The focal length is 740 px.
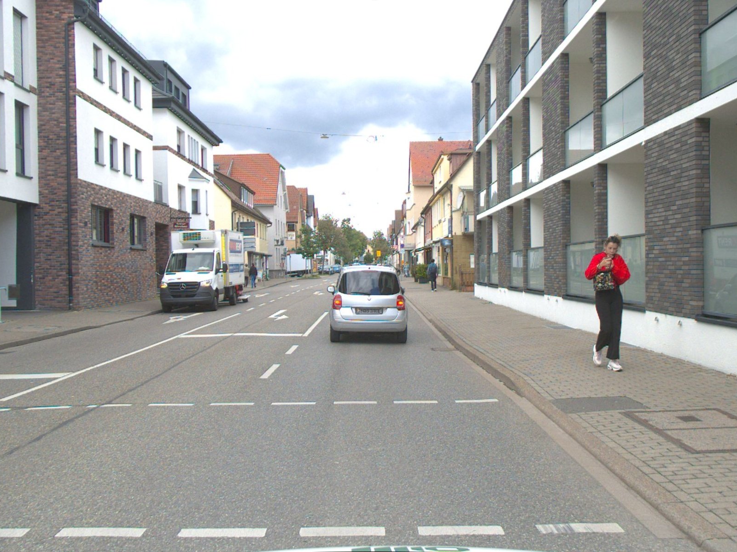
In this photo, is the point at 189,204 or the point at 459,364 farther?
the point at 189,204

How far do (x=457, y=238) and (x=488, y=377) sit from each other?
32.1 metres

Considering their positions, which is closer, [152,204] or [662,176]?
[662,176]

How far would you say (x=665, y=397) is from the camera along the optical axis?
25.9 ft

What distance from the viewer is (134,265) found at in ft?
104

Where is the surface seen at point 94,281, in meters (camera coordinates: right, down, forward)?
(-9.91, 0.20, 26.92)

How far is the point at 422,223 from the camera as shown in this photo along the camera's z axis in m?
68.7

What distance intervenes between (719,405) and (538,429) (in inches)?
78.6

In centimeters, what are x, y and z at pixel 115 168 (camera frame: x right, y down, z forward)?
(-1016, -414, 2993)

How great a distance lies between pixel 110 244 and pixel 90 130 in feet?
14.7

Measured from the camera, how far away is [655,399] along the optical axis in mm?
7763

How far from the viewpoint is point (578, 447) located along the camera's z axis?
6.21 meters

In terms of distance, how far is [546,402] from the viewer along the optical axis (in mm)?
8048

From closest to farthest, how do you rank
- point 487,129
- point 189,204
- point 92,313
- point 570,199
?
point 570,199 < point 92,313 < point 487,129 < point 189,204

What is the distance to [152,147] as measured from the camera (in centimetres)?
3475

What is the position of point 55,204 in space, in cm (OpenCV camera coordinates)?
(-1080, -235, 2564)

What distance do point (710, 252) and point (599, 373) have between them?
2.48 meters

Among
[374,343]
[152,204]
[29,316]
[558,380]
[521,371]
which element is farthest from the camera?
[152,204]

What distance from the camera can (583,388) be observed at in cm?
865

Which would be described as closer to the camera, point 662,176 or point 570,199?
point 662,176

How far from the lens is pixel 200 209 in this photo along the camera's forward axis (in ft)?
141

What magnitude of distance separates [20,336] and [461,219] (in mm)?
28386

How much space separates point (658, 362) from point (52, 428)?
787 cm
